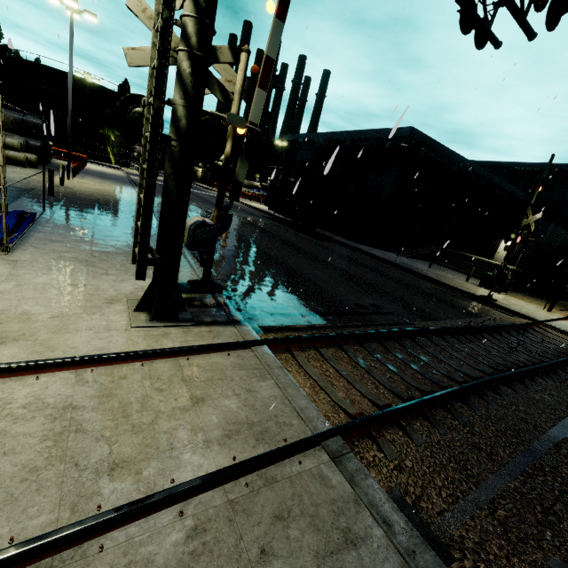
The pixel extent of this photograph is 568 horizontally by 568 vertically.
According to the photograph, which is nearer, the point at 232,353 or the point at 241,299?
the point at 232,353

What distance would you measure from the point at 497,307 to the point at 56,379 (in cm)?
1850

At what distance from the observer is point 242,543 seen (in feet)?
7.52

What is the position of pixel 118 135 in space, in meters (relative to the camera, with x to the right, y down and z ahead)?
(-30.83, -27.69, 52.91)

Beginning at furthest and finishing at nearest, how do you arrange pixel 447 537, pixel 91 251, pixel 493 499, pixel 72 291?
pixel 91 251, pixel 72 291, pixel 493 499, pixel 447 537

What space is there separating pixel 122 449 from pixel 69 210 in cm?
1189

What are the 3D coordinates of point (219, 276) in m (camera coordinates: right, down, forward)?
(-2.07, -0.24, 9.13)

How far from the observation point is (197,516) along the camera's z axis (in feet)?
7.84

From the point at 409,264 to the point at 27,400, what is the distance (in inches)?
892

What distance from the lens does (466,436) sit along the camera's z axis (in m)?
4.54

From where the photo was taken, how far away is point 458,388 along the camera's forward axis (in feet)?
17.4

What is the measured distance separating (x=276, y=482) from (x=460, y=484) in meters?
2.59

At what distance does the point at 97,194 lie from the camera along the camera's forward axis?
1655cm

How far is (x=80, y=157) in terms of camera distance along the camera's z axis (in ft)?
113

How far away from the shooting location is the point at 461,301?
15000mm

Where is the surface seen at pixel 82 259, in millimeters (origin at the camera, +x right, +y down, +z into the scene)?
(-4938, -600, 6977)

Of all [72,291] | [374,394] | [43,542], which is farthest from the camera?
[72,291]

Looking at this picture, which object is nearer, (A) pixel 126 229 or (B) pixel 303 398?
(B) pixel 303 398

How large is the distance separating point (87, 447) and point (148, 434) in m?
0.53

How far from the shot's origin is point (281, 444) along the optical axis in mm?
3293

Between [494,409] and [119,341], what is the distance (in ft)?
22.4

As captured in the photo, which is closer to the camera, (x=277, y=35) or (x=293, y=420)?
(x=293, y=420)

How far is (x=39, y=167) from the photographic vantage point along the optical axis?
23.2 m
